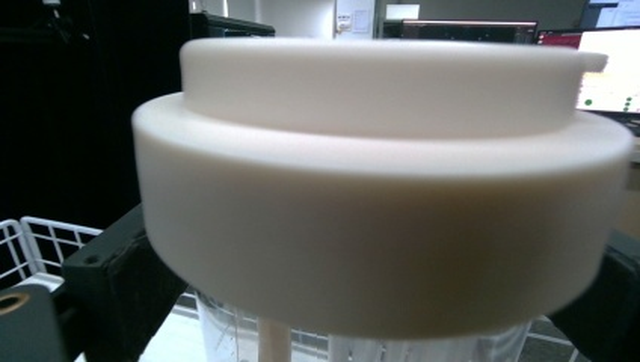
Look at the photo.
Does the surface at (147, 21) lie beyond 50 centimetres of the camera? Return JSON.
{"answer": true}
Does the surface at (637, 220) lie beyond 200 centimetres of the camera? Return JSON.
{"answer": false}
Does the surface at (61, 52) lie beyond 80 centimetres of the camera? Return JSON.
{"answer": true}
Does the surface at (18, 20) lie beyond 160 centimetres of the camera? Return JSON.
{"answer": false}
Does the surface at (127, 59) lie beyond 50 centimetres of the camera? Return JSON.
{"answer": true}
